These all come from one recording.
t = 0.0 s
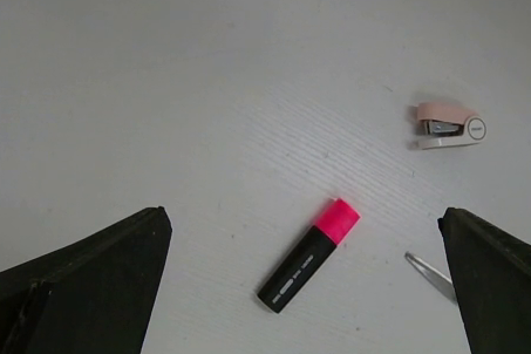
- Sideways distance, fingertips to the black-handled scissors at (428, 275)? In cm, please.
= 10.4 to the right
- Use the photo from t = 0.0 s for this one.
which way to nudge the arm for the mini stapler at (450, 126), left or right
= right
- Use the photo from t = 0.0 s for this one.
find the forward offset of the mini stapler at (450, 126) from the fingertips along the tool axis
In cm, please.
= 21.2
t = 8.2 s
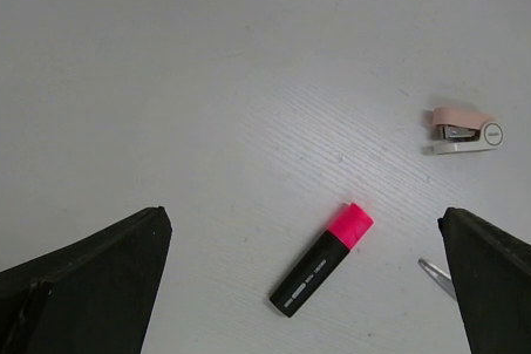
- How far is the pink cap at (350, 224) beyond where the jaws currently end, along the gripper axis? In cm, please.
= 12.0
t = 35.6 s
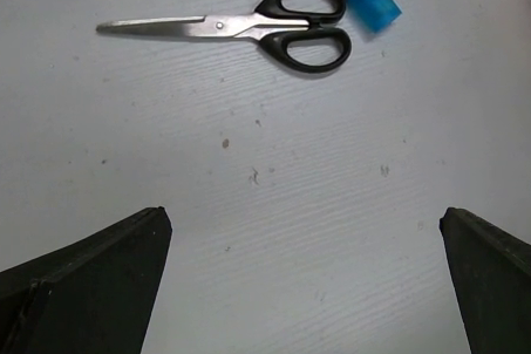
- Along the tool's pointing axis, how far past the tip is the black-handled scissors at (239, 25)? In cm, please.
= 17.5
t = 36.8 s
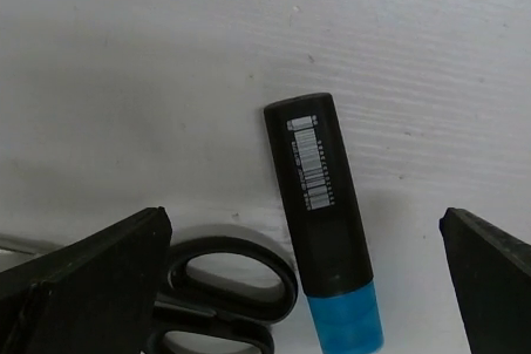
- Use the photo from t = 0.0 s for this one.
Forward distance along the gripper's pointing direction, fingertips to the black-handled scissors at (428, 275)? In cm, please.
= 10.8
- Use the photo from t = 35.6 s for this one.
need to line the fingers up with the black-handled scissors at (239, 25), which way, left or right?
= left
